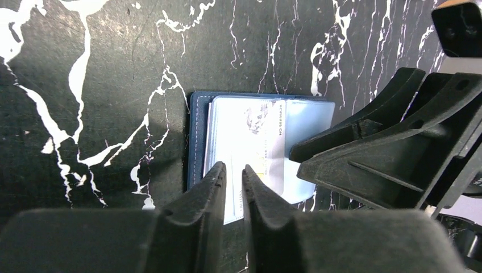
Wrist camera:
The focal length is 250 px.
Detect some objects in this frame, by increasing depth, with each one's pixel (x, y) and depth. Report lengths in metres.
blue notebook: [222, 124]; 0.167 m
white booklet: [241, 131]; 0.176 m

